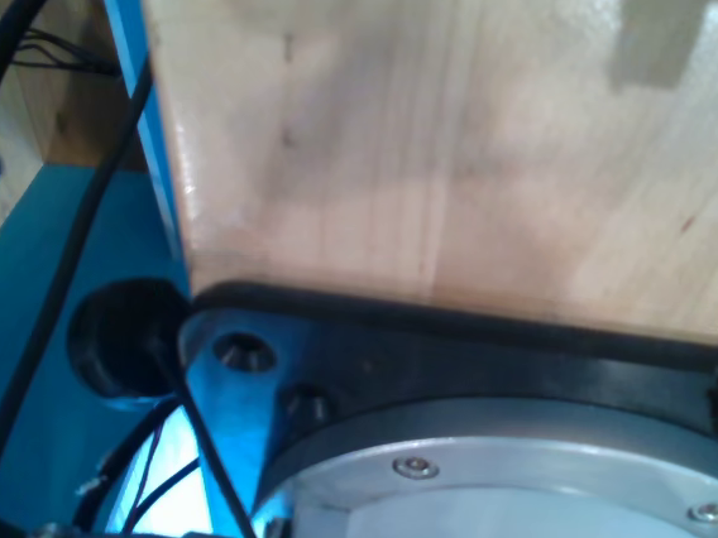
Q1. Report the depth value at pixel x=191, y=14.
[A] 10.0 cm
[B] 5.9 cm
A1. A

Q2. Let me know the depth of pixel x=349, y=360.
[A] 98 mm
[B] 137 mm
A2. B

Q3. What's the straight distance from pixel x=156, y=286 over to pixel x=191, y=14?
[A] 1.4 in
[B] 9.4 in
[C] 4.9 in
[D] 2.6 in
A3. D

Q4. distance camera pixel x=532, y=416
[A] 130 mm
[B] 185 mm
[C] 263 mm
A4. A

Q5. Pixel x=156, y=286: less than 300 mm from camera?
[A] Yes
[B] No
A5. A

